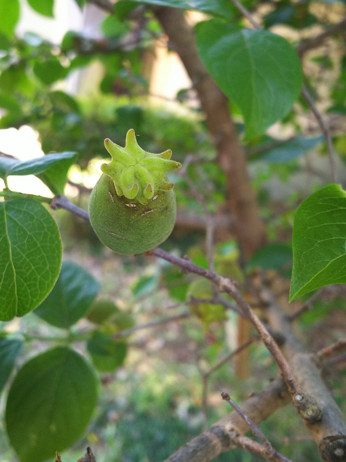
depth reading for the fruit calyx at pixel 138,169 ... 7.2 inches
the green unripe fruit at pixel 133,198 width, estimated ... 1.2 inches
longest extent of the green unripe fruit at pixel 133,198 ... 1.8 inches
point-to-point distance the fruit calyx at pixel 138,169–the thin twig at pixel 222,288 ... 2.7 inches
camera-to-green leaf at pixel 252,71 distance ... 10.0 inches
